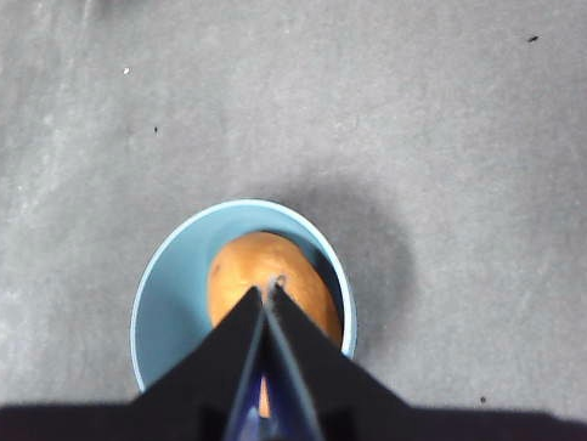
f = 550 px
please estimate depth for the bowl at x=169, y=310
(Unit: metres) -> 0.303 m.
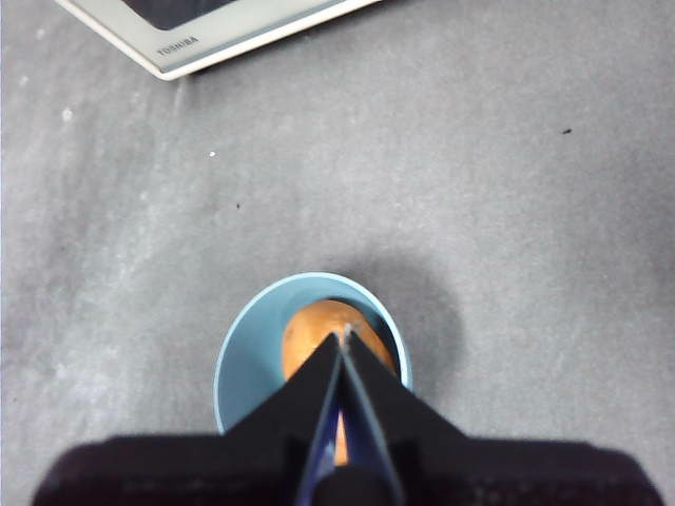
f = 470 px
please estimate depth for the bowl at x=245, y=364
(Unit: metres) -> 0.297 m.
